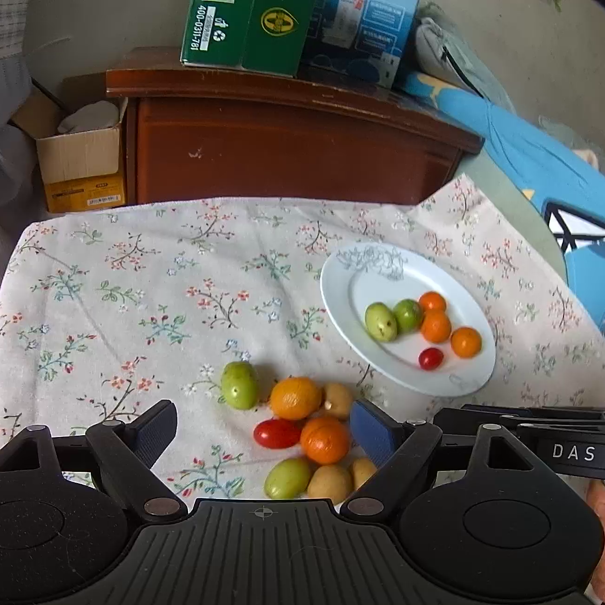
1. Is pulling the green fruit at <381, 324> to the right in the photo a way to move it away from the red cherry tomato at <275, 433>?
Yes.
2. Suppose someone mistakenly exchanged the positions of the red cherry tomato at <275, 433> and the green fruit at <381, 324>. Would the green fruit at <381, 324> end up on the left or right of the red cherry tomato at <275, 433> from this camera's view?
Left.
